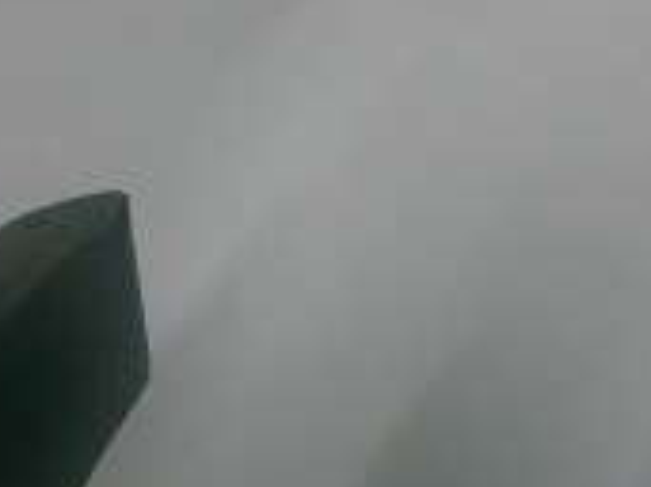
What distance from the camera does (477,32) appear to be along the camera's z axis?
0.565ft

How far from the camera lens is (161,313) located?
15.4cm

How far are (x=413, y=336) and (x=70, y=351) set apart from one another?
0.211ft

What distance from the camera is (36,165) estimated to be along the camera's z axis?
18.2 cm

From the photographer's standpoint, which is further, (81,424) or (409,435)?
(409,435)

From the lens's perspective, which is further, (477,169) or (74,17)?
(74,17)

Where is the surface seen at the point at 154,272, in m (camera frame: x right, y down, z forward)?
(-0.031, 0.005, 0.159)

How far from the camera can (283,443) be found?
0.438ft

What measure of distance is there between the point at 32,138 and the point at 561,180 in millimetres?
113

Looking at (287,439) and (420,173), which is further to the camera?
(420,173)

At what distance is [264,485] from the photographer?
0.131m

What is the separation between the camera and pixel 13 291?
80 mm

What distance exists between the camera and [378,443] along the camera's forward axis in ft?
0.424

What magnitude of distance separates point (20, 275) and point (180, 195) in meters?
0.086

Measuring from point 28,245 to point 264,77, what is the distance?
0.323 feet

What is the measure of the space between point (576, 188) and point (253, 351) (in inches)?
2.52

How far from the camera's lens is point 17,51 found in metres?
0.206

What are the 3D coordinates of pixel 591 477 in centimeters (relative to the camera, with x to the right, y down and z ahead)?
(3.9, 3.5, 11.7)

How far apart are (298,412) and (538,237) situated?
0.166 ft

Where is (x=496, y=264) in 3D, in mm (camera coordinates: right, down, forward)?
(30, 4, 141)

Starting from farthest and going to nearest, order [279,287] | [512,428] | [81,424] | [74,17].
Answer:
1. [74,17]
2. [279,287]
3. [512,428]
4. [81,424]

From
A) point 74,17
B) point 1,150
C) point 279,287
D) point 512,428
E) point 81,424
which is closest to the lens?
point 81,424

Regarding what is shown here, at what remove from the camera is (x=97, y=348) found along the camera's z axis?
9.3cm
